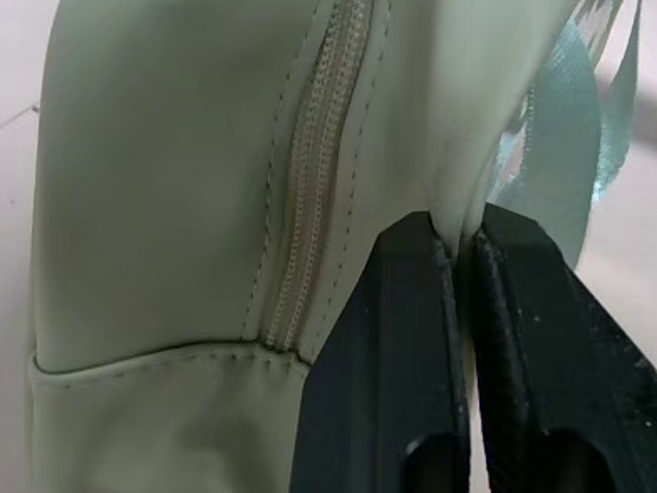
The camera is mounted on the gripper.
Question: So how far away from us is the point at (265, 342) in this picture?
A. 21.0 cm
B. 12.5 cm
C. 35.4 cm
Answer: B.

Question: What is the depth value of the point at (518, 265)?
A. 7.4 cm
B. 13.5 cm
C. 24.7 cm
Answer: A.

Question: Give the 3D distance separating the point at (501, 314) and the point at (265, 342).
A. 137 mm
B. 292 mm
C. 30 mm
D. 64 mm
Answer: D.

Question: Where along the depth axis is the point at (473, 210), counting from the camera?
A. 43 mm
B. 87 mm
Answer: B.

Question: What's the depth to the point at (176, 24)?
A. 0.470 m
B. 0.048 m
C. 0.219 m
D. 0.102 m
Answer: D.

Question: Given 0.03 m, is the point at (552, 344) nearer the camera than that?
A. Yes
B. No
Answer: B.

